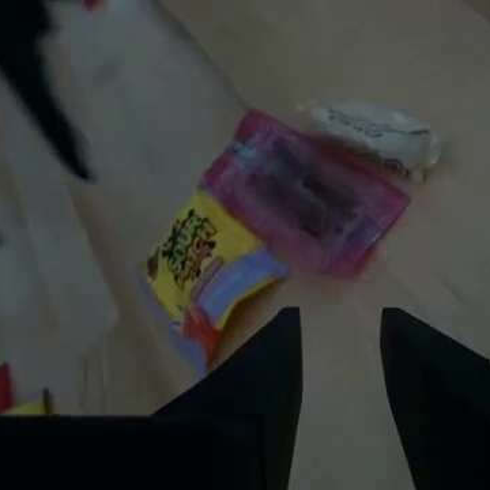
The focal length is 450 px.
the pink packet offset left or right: Left 0.1 inches
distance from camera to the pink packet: 8.5 inches
